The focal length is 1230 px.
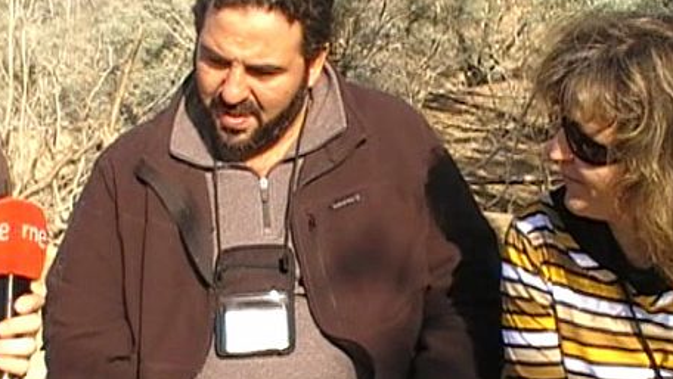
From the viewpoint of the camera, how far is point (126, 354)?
10.5ft

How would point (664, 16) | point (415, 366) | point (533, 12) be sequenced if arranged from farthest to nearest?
point (533, 12)
point (415, 366)
point (664, 16)

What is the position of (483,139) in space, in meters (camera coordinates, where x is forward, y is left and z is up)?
(9.62, -1.13, 0.39)

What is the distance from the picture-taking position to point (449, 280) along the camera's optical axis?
3.25 meters

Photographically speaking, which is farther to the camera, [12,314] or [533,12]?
[533,12]

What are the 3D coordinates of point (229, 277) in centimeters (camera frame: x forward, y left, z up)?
(314, 27, -23)

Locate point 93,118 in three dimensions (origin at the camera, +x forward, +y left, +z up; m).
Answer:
(7.47, 1.49, 0.43)

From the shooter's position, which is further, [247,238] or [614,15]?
[247,238]

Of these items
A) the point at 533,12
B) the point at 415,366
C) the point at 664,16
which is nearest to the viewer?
the point at 664,16

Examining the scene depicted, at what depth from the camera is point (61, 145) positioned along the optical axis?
7.18 m

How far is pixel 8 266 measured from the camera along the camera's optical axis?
9.57ft

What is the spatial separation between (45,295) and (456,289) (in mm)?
1138

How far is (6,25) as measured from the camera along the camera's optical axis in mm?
7656

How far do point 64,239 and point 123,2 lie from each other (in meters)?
6.06

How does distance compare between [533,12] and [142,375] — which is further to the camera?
[533,12]

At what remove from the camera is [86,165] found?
7.10 metres

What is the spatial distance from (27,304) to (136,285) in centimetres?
31

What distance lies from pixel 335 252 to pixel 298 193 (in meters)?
0.18

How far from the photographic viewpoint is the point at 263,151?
10.6 feet

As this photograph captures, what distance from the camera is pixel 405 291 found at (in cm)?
325

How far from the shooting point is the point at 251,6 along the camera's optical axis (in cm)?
316

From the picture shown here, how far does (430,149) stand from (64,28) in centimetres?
517

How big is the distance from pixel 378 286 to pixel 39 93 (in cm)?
457
